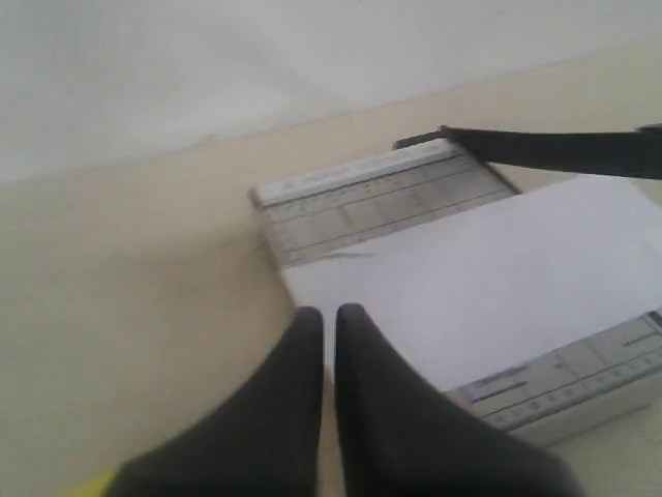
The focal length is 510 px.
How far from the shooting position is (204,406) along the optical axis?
28.6 centimetres

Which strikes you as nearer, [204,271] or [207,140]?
[204,271]

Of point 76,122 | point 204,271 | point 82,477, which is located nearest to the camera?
point 82,477

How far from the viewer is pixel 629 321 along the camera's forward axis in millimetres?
281

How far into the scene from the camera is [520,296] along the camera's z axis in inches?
11.49

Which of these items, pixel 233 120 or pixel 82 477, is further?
pixel 233 120

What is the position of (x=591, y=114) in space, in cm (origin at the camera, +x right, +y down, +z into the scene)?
(26.7, -11.3, 52.3)

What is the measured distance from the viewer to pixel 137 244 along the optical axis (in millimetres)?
389

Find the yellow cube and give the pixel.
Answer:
(94, 485)

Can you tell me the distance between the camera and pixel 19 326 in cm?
32.9

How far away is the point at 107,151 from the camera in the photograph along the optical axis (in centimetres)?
47.5

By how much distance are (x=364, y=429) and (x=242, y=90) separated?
1.464 ft

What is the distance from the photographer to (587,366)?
0.857 ft

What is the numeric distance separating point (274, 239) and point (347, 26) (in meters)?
0.238

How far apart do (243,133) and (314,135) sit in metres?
0.071

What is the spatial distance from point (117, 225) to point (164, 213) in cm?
3.7

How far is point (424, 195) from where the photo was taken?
37.5cm

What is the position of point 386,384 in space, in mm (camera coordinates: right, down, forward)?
(9, 25, 79)
